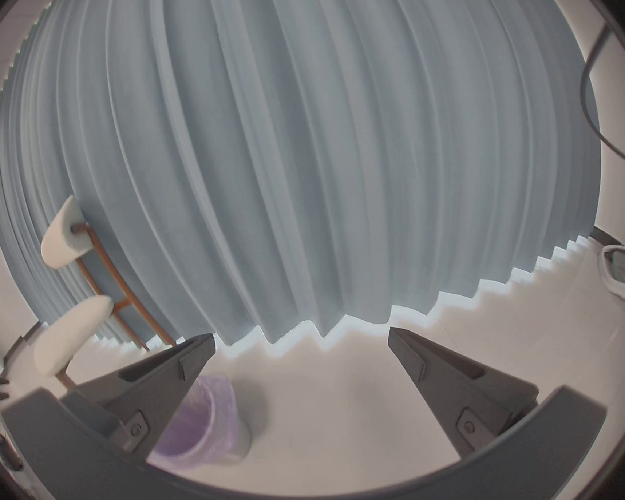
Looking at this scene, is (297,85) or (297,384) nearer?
(297,85)

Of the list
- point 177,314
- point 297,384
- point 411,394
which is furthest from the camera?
point 177,314

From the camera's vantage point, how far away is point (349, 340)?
67.1 cm

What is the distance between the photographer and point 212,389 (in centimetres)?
34.6

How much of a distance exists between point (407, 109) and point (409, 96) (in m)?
0.033

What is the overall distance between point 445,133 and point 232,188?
0.579 metres

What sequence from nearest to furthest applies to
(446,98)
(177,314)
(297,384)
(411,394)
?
(446,98) → (411,394) → (297,384) → (177,314)

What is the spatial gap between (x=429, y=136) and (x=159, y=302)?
1.018 metres

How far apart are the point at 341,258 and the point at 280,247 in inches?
7.73

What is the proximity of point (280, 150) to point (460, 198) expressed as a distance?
0.520 m

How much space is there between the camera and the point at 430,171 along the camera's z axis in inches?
16.68

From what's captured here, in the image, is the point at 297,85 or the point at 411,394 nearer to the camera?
the point at 297,85

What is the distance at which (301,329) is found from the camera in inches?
29.90

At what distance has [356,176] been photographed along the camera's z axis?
1.414 ft

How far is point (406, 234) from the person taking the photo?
51.5 cm

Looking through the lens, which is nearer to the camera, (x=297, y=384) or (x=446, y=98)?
(x=446, y=98)

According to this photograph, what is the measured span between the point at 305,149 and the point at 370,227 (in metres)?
0.259

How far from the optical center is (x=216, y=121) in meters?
0.373

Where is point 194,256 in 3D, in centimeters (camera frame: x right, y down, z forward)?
(-37.8, 2.4, 54.2)

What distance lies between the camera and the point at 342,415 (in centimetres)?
43.5

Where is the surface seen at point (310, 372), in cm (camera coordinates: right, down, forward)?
(-0.3, 42.1, 58.6)

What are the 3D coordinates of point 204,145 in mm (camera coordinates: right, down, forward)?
(-262, -252, 376)

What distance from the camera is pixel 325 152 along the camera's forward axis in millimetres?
427
